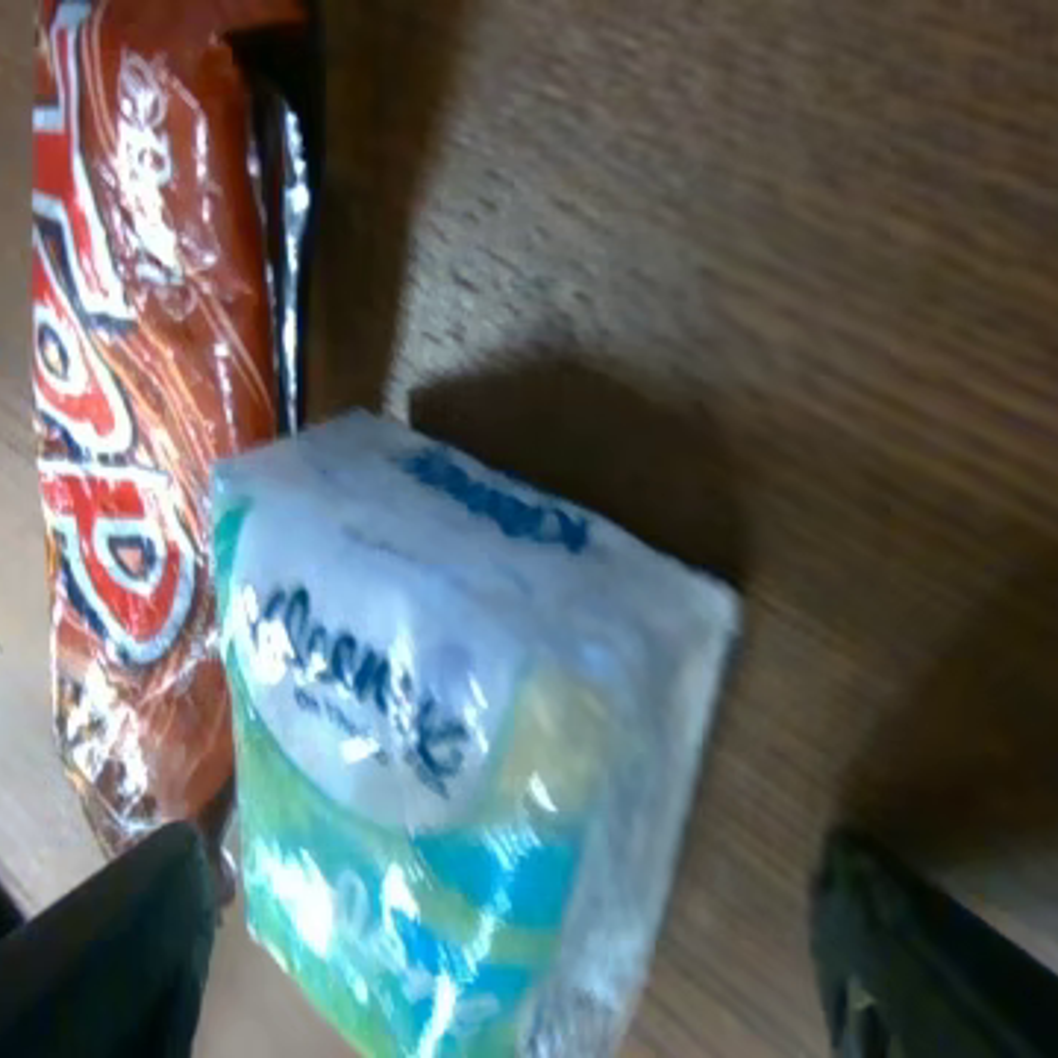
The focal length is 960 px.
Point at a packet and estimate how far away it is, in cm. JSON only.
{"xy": [471, 648], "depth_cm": 8.3}
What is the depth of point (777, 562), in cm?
9.2
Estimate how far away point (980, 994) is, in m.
0.063
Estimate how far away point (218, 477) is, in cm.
10.4
